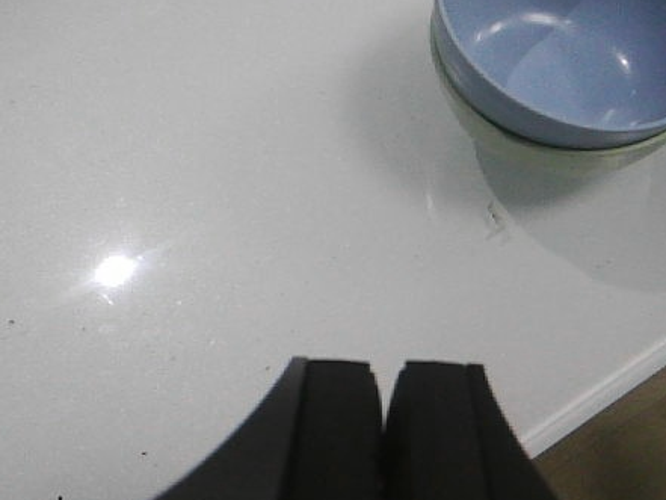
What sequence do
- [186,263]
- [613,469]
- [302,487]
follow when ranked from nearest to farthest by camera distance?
[302,487]
[186,263]
[613,469]

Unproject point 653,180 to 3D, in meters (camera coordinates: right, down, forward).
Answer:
(0.160, -0.035, 0.361)

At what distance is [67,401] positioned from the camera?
340mm

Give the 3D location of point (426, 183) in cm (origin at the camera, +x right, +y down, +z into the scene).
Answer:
(4.7, -3.4, 37.2)

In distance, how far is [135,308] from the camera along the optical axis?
1.171 feet

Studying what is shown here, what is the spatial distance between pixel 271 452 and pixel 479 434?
0.027 metres

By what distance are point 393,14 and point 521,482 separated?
375 mm

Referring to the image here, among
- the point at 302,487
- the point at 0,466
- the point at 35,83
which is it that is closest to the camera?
the point at 302,487

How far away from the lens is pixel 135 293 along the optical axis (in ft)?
1.183

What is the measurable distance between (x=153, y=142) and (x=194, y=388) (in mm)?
137

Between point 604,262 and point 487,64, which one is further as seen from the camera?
point 487,64

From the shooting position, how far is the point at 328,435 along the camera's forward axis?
95mm

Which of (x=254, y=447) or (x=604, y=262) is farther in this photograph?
(x=604, y=262)

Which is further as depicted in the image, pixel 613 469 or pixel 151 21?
pixel 613 469

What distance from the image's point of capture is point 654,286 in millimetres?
337

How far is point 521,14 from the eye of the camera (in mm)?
384

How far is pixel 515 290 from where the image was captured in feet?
1.124

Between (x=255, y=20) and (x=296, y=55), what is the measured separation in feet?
0.117

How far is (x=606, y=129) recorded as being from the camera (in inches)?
11.42

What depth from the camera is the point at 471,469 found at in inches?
3.45

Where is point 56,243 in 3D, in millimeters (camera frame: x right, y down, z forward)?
(-135, -3, 376)

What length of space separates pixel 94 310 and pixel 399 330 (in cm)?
14.4

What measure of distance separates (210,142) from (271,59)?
0.062 m
